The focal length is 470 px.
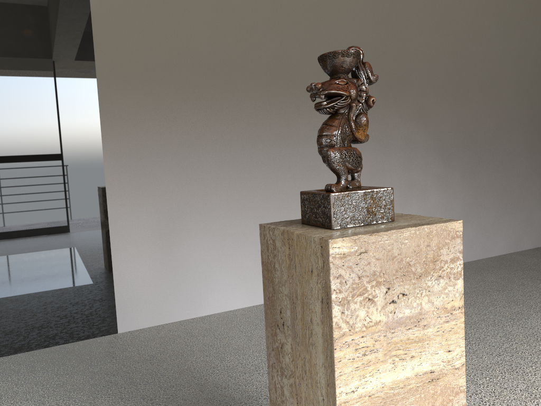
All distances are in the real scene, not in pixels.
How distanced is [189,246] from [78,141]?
0.78m

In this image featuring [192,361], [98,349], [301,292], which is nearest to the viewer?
[301,292]

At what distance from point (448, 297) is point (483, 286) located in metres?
2.15

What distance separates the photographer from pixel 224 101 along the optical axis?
2595 millimetres

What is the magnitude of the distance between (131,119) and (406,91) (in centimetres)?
183

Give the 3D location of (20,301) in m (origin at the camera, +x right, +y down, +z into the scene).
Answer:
(-1.17, 0.48, 2.20)

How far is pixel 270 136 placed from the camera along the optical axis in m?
2.73

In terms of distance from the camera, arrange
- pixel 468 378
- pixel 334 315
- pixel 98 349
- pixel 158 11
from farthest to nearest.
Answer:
pixel 158 11, pixel 98 349, pixel 468 378, pixel 334 315

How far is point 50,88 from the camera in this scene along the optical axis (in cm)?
221

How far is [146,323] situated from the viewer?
2.46m

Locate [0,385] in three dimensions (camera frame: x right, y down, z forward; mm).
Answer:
(-1083, 752, 1881)

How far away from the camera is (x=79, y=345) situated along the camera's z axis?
7.43 feet

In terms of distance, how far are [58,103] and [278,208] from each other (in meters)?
1.29

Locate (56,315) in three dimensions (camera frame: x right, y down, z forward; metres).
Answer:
(-1.03, 0.57, 2.27)

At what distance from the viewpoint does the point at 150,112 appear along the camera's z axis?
2.42m

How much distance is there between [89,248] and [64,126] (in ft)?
1.99

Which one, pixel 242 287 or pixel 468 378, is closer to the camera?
pixel 468 378

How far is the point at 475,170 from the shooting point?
3.50 m

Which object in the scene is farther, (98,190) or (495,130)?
(495,130)

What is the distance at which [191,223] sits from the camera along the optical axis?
8.35 ft

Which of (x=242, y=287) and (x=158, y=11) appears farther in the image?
(x=242, y=287)

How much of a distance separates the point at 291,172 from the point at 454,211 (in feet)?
4.54

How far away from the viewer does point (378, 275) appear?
2.85ft
